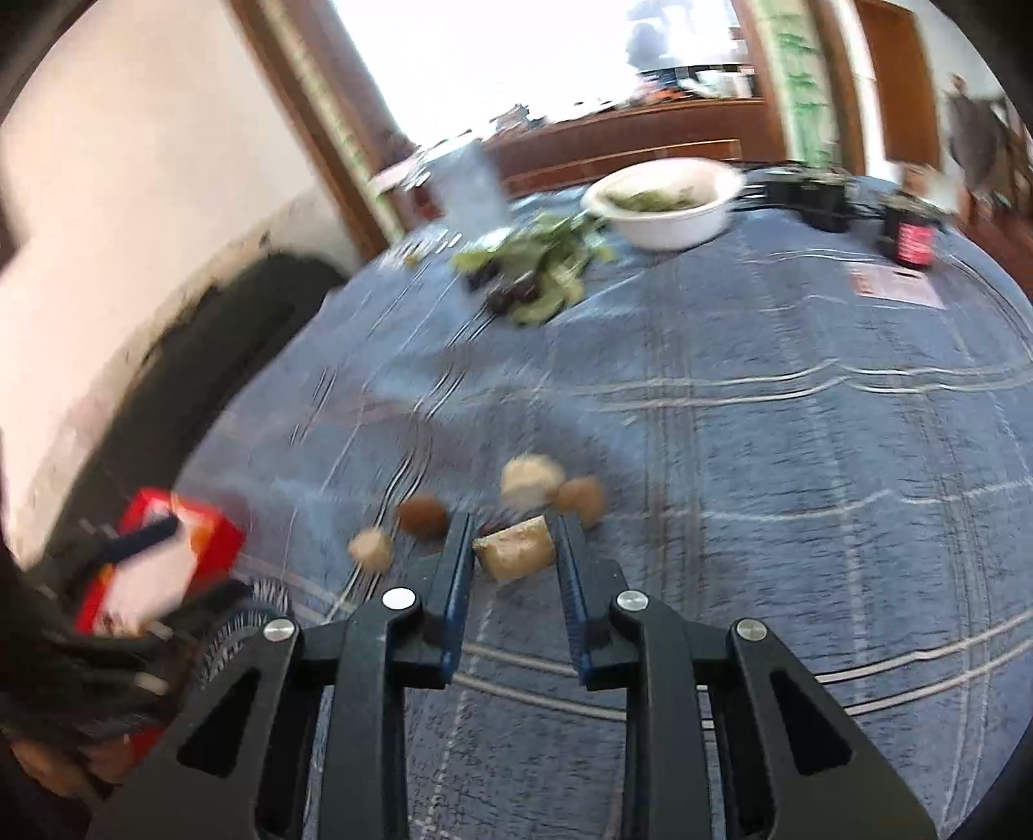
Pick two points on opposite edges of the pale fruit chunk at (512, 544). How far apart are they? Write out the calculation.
Actual span: about 1.5 cm
Edges: (507, 528), (524, 576)
Span in the image = sqrt((524 - 507)^2 + (576 - 528)^2) = 51 px
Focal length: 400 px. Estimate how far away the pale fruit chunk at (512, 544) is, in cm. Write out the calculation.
Distance from the camera = focal length * actual span / span in the image = 400 * 1.5 / 51 = 11.8 cm
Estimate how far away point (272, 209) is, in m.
1.211
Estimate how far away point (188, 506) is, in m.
0.271
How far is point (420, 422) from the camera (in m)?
0.260
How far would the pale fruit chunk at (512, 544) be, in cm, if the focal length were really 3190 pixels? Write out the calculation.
Distance from the camera = focal length * actual span / span in the image = 3190 * 1.5 / 51 = 93.8 cm
